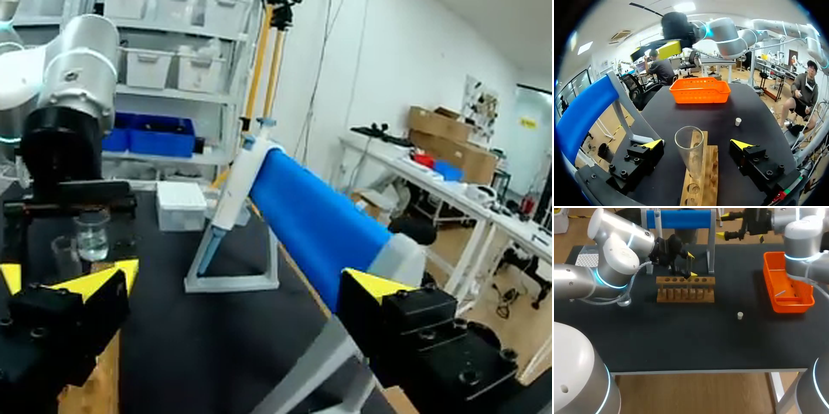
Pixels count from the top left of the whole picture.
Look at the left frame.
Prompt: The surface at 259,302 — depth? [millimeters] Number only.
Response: 486

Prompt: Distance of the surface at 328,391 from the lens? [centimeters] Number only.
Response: 33.8

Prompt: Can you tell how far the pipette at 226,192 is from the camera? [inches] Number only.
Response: 13.7

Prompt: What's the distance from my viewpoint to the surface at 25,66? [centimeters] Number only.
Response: 24.4

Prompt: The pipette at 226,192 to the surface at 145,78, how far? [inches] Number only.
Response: 60.5

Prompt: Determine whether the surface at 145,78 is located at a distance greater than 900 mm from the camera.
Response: yes

